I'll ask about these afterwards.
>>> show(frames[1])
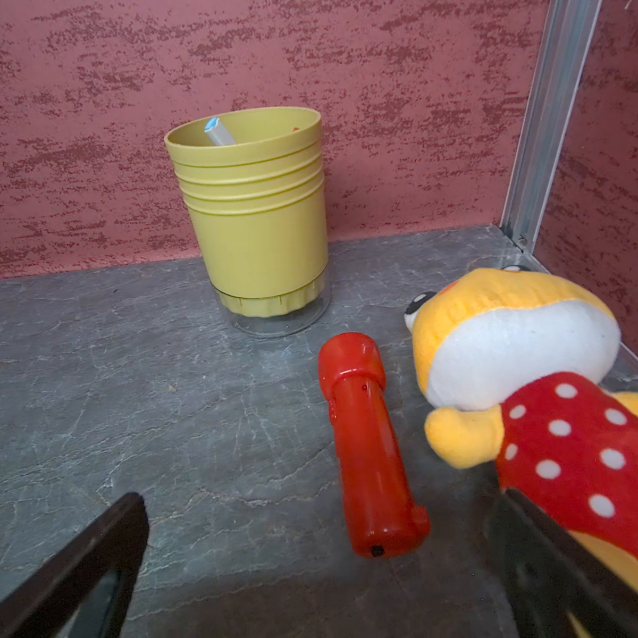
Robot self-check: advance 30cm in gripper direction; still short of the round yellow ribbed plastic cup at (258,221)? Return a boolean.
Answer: false
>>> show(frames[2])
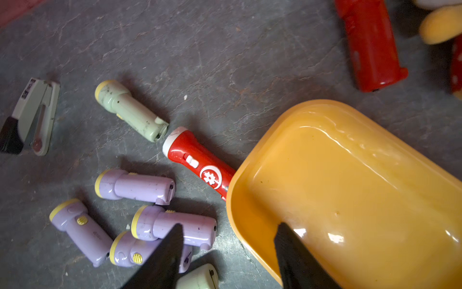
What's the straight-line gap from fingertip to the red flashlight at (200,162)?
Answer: 13.0cm
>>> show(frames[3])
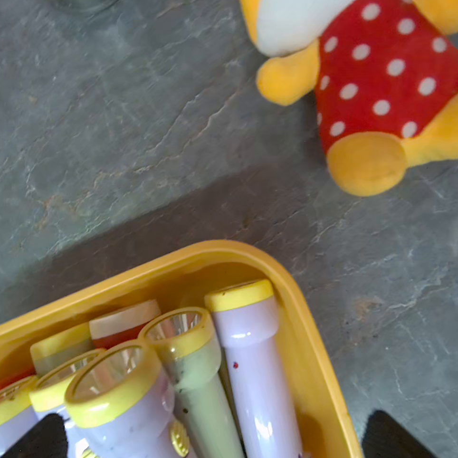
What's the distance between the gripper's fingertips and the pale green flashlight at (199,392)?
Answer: 9.1cm
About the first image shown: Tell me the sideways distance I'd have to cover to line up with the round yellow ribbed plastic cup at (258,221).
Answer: left: 4.2cm
